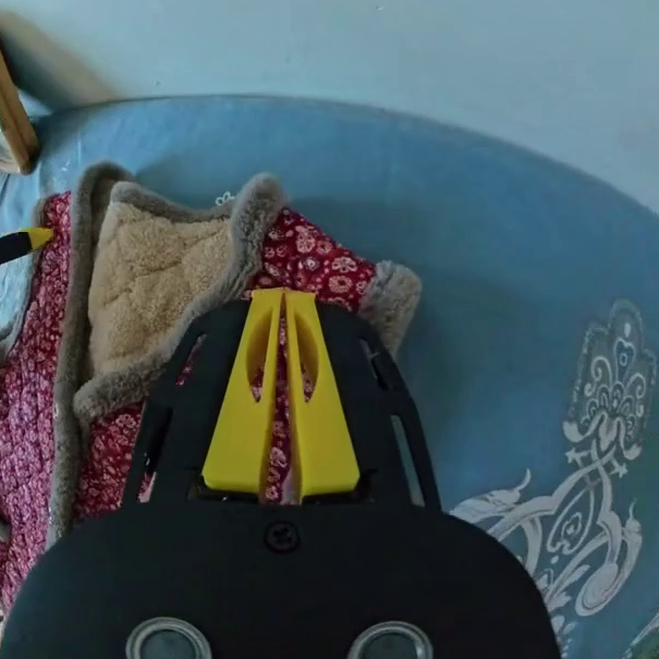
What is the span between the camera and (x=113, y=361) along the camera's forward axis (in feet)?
0.699

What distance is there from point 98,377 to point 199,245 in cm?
14.0

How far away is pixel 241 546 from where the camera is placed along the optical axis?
45mm

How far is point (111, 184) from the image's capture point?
0.843 feet

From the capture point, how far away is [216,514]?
1.90 inches

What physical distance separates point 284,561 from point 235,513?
13mm

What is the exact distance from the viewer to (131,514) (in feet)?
0.145

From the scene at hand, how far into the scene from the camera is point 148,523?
4.4cm

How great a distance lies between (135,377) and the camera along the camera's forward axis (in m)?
0.203

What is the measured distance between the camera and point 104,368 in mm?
218

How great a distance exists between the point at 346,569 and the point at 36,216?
1.524ft

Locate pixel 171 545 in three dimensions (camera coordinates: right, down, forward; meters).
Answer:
(-0.026, 0.039, 0.042)

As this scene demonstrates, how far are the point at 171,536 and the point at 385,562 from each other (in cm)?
3.8

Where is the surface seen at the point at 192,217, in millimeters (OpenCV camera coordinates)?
(-119, -98, 237)

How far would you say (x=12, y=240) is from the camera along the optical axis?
0.208 m

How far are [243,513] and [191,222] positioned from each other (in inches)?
9.89

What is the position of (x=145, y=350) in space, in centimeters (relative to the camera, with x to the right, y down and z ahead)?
(-14.5, 1.9, 21.5)

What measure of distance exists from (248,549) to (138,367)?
20.7cm
